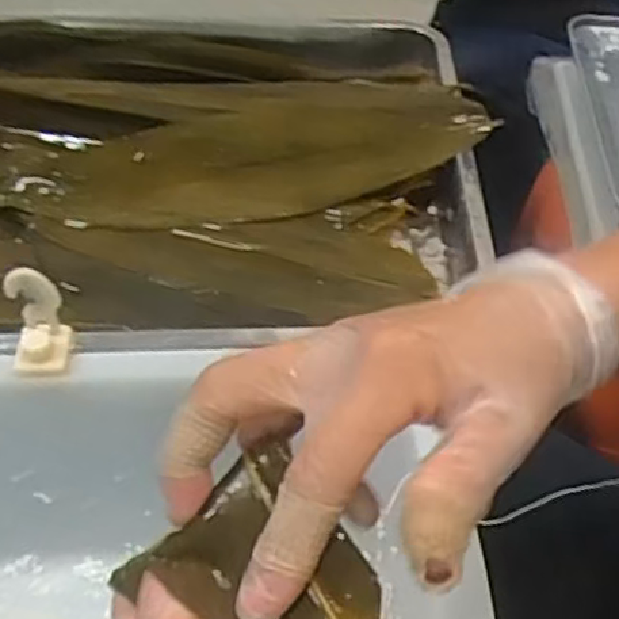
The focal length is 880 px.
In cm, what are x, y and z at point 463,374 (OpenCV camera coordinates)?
(4.8, 2.0, 26.6)

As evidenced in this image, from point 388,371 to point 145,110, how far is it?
1.715ft

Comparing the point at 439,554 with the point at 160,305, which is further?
the point at 160,305

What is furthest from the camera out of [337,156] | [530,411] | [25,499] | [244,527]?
[337,156]

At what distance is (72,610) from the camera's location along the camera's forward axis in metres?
0.59

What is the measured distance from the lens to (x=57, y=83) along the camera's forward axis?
0.74 metres

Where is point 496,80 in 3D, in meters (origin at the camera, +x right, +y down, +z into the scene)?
(0.187, -0.228, 0.870)

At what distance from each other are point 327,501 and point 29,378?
12.27 inches

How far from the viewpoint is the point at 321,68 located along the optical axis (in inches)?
31.29

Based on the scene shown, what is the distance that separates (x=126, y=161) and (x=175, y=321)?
0.518 feet

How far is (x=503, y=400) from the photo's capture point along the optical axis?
26.0 cm

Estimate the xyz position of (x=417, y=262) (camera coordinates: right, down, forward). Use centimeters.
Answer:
(8.1, -3.5, 64.9)

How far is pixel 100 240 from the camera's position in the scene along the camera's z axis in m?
0.68

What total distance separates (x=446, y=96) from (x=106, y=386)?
36.3 cm

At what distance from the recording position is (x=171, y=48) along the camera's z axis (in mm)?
794

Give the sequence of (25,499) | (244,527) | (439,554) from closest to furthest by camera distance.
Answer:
(439,554) → (244,527) → (25,499)

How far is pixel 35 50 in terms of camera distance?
0.79 meters

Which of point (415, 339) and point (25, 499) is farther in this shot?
point (25, 499)

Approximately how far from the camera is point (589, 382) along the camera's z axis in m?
0.30

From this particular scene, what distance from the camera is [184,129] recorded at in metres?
0.72

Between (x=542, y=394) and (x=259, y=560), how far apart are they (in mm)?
100

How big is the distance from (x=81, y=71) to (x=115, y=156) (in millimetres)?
103

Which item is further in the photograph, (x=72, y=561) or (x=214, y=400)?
(x=72, y=561)
